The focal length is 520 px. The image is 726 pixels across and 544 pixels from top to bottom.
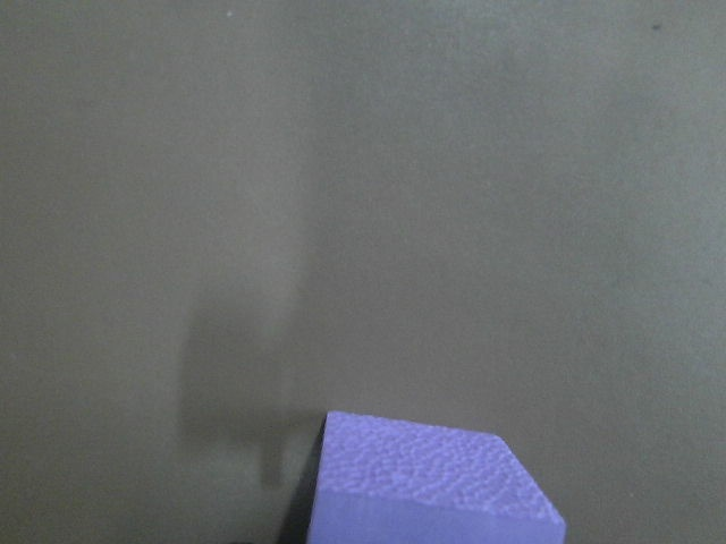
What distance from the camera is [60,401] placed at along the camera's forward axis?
0.183 meters

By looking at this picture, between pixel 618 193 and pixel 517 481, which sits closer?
pixel 517 481

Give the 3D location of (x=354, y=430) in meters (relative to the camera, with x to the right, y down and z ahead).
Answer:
(-0.003, 0.051, 0.169)

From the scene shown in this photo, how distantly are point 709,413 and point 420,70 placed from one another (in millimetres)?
161

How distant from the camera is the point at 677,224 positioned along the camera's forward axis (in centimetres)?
18.7

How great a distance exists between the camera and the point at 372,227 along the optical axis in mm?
184

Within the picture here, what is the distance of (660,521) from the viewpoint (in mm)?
189

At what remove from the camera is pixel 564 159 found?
0.186m

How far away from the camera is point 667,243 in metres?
0.187

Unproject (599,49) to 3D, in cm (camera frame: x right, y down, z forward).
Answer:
(8.3, -7.9, 18.6)

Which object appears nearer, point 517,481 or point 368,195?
point 517,481

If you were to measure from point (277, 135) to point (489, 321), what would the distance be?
9.9 cm

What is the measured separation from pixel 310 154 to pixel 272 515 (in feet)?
0.419

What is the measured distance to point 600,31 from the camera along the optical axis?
186 mm

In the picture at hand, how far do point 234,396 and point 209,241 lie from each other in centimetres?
5.5

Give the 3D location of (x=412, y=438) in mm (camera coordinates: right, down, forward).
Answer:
(15, 54, 169)

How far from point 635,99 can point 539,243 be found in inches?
2.44

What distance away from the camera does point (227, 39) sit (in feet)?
0.599

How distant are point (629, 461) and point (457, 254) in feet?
0.318

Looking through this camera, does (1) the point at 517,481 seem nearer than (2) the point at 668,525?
Yes

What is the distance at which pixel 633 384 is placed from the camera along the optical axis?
18.8cm
